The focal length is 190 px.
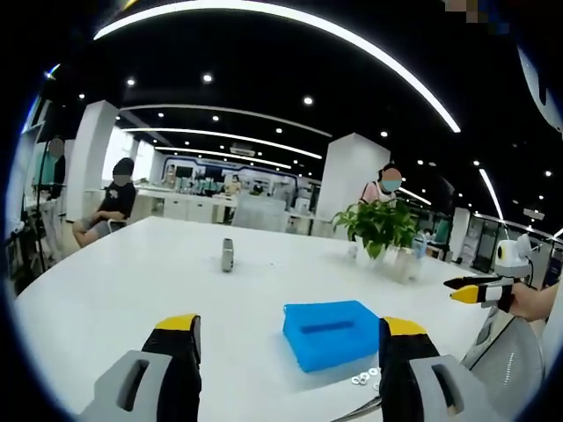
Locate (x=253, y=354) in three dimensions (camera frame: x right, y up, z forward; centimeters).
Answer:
(-5.6, -19.3, 22.9)

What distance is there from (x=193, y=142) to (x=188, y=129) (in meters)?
1.082

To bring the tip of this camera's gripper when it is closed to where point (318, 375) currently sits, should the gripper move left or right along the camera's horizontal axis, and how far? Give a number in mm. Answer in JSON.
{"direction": "right", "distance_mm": 37}

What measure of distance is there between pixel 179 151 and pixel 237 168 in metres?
2.208

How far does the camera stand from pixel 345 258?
87.2 centimetres

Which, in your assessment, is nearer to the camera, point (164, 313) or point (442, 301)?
point (164, 313)

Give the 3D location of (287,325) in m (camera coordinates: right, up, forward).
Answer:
(-0.006, -0.163, 0.277)

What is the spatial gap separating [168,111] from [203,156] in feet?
6.999

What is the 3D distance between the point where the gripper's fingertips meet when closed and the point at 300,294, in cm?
36.4

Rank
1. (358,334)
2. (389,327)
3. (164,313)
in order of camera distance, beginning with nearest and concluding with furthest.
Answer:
(389,327) < (164,313) < (358,334)

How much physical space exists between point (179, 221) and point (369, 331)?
1.080m

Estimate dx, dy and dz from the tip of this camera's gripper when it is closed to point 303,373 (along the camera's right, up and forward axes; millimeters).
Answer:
(14, -153, 92)

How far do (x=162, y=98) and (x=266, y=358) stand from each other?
4.232 m

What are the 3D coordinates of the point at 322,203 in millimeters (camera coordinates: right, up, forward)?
(639, 481, 3687)

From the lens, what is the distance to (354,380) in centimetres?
19.4

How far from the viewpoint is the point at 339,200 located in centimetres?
312.9

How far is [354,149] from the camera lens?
295.4 cm

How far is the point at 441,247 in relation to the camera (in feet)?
4.774

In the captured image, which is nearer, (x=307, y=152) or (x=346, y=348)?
(x=346, y=348)

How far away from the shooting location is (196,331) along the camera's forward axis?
0.083 metres

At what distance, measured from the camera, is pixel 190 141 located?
485.3 centimetres

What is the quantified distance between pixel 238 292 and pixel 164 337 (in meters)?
0.361

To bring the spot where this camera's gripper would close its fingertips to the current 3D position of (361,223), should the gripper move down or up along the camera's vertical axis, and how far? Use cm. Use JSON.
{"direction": "up", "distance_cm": 7.4}

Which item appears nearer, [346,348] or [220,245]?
[346,348]

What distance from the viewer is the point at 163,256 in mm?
472

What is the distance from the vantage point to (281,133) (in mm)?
4340

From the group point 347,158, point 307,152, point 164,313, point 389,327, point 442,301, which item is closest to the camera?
point 389,327
